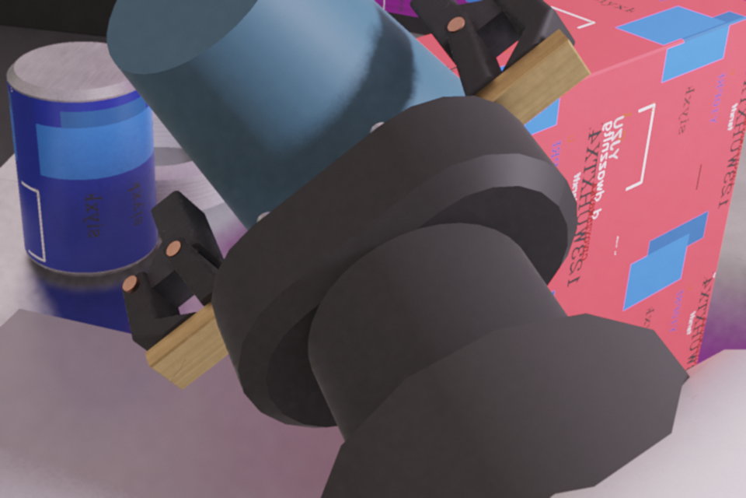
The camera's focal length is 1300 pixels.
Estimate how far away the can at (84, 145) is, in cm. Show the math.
Physical size ~ 12.7 cm
Edge pixels: (73, 42), (98, 275)
Size in the image = sqrt((98 - 73)**2 + (275 - 42)**2) = 234 px
Distance = focal length * physical size / size in the image = 1300 * 12.7 / 234 = 70.6 cm
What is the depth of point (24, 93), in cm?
65.6
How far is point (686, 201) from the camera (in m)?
0.507
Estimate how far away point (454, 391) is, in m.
0.223
